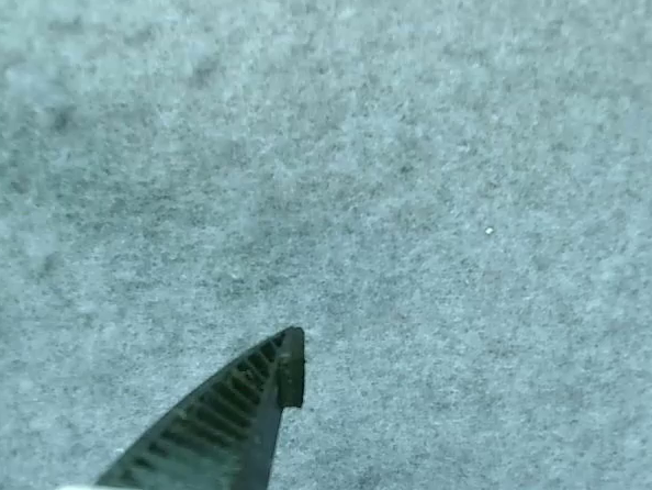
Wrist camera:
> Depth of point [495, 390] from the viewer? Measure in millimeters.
I'd estimate 166 mm.
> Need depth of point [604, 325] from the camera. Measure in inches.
Close to 6.5 in.
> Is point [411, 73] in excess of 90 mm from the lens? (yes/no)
yes
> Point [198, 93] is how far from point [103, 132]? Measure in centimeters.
That's roughly 3.1 cm.
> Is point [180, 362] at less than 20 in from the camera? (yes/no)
yes
